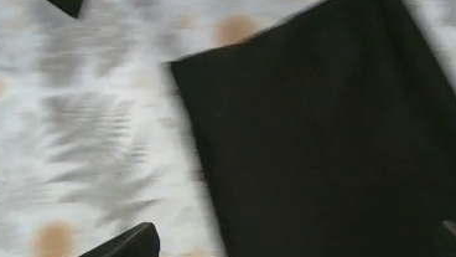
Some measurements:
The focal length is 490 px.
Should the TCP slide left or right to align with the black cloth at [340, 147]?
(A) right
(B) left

A

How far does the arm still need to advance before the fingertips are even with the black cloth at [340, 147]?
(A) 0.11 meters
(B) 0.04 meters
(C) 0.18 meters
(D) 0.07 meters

C

